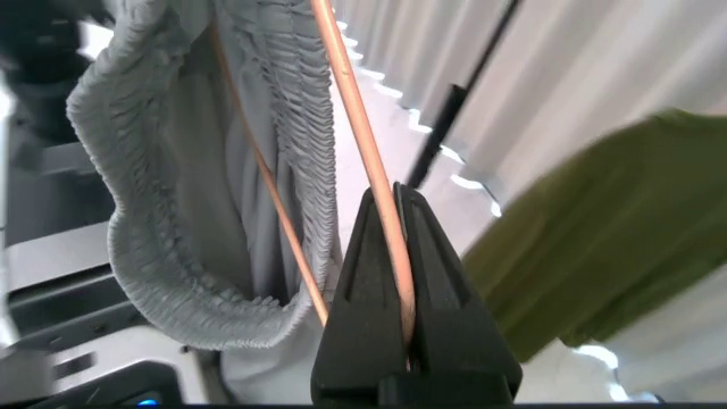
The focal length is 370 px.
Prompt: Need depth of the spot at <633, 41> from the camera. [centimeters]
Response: around 106.8 cm

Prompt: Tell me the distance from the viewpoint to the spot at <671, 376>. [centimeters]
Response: around 112.2 cm

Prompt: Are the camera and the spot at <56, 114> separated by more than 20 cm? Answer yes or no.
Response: yes

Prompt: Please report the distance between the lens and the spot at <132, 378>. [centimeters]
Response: around 30.8 cm

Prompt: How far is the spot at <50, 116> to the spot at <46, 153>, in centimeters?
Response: around 4.5 cm

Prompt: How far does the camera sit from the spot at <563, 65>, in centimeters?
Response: around 126.9 cm

